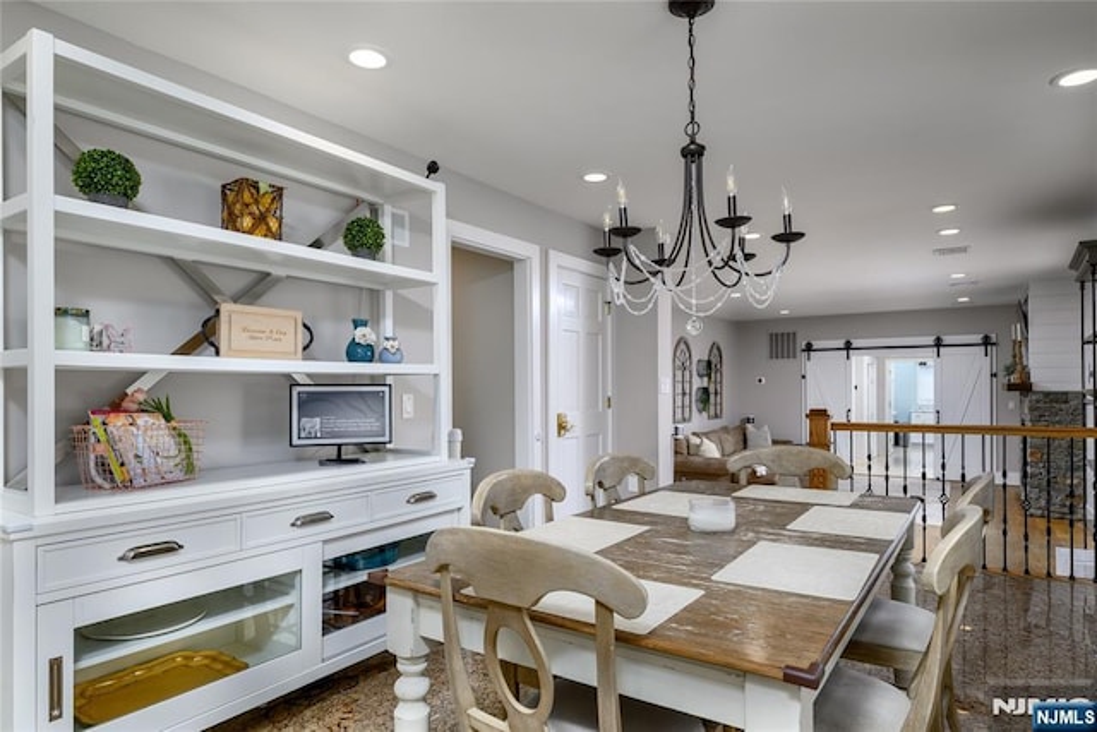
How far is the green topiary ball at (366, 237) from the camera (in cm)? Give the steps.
Opposite edges: (342, 235), (385, 235)
True span ≈ 18.6 cm
Span in the image = 385 - 342 = 43 px
Focal length ≈ 640 px
Depth = focal length * true span / span in the image = 640 * 18.6 / 43 = 276.8 cm
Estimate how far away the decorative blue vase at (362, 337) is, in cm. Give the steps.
Opposite edges: (360, 318), (360, 362)
True span ≈ 19.3 cm
Span in the image = 362 - 318 = 44 px
Depth = focal length * true span / span in the image = 640 * 19.3 / 44 = 280.7 cm
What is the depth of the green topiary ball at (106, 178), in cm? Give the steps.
Opposite edges: (71, 176), (141, 177)
True span ≈ 21.1 cm
Span in the image = sqrt((141 - 71)^2 + (177 - 176)^2) = 70 px
Depth = focal length * true span / span in the image = 640 * 21.1 / 70 = 192.9 cm
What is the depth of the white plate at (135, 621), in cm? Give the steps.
Opposite edges: (81, 638), (207, 607)
True span ≈ 39.3 cm
Span in the image = sqrt((207 - 81)^2 + (638 - 607)^2) = 130 px
Depth = focal length * true span / span in the image = 640 * 39.3 / 130 = 193.5 cm
